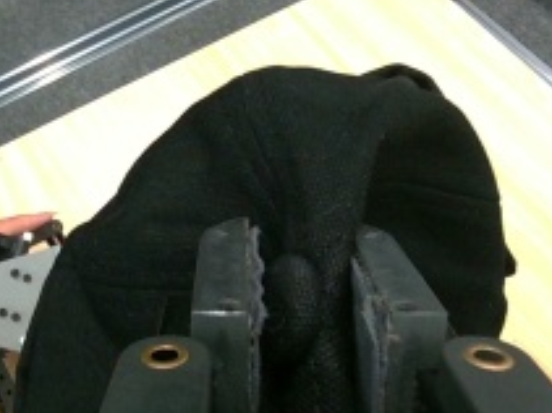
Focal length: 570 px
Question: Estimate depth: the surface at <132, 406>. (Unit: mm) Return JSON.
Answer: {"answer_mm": 61}

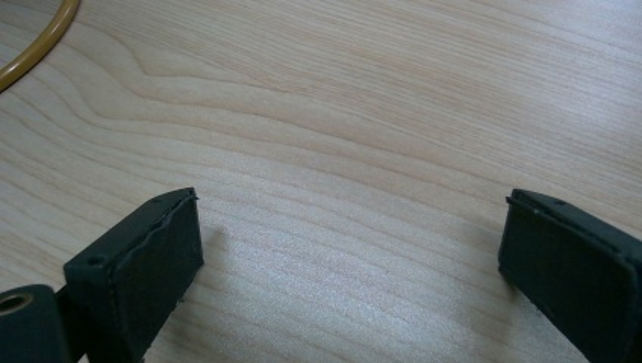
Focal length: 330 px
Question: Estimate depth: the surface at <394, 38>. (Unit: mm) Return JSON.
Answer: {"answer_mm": 142}

